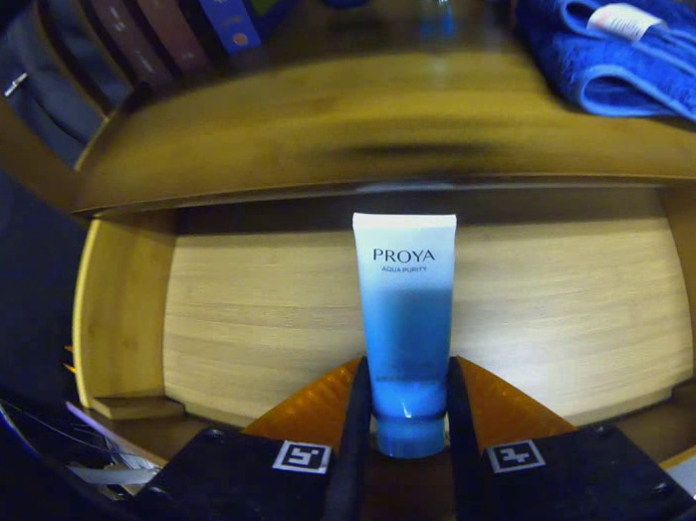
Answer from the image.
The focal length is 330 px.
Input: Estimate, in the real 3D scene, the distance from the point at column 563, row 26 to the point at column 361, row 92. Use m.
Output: 0.139 m or so.
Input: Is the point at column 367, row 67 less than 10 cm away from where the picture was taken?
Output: no
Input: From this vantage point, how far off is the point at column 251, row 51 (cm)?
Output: Looks like 24.7 cm.
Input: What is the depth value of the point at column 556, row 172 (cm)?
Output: It's about 13.8 cm away.
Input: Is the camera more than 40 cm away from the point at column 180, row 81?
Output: no
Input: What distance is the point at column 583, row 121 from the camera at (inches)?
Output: Depth: 5.5 in.
